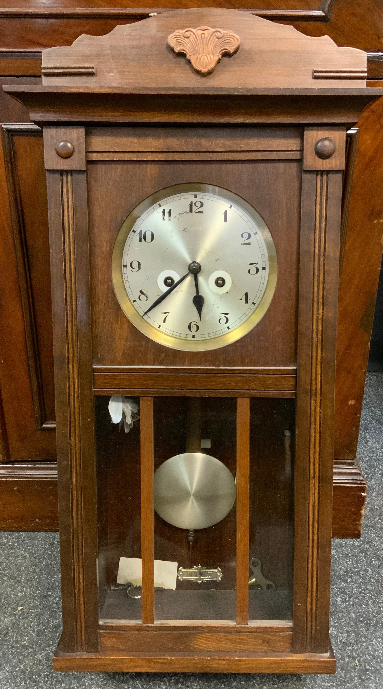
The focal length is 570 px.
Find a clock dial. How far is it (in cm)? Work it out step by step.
Location: (195, 266)
Edge pixels: (169, 188), (218, 345)
Apparent size = sqrt((218 - 169)^2 + (345 - 188)^2) = 164 px
Actual size: about 19.2 cm
Distance from the camera = focal length * actual size / apparent size = 570 * 19.2 / 164 = 66.7 cm
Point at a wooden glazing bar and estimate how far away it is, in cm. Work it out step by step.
Location: (148, 506)
Edge pixels: (146, 397), (148, 622)
Apparent size = sqrt((148 - 146)^2 + (622 - 397)^2) = 225 px
Actual size: about 27.5 cm
Distance from the camera = focal length * actual size / apparent size = 570 * 27.5 / 225 = 69.7 cm
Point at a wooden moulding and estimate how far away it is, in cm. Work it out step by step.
Location: (229, 68)
Edge pixels: (45, 54), (364, 54)
Apparent size = 364 - 45 = 319 px
Actual size: about 35.3 cm
Distance from the camera = focal length * actual size / apparent size = 570 * 35.3 / 319 = 63.1 cm
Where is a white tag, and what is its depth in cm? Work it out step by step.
Location: (136, 574)
Edge pixels: (118, 570), (176, 575)
Apparent size = sqrt((176 - 118)^2 + (575 - 570)^2) = 58 px
Actual size: about 7.3 cm
Distance from the camera = focal length * actual size / apparent size = 570 * 7.3 / 58 = 71.7 cm
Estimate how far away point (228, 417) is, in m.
0.690
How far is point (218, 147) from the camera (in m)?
0.644
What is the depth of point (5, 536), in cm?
99.3
